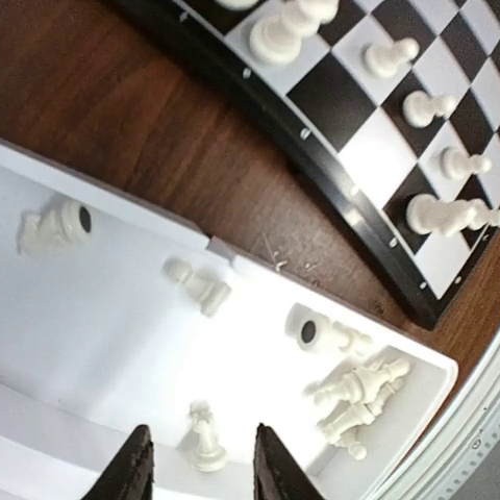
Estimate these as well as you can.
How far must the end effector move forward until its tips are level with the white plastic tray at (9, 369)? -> 4.2 centimetres ahead.
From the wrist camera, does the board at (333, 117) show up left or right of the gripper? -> Easy: right.
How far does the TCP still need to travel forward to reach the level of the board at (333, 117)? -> 7.4 centimetres more.
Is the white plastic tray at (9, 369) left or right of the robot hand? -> The answer is left.
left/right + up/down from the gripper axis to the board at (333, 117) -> You'd move 5.1 centimetres to the right and 8.7 centimetres up.
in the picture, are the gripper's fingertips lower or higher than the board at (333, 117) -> The gripper's fingertips are lower in the picture.
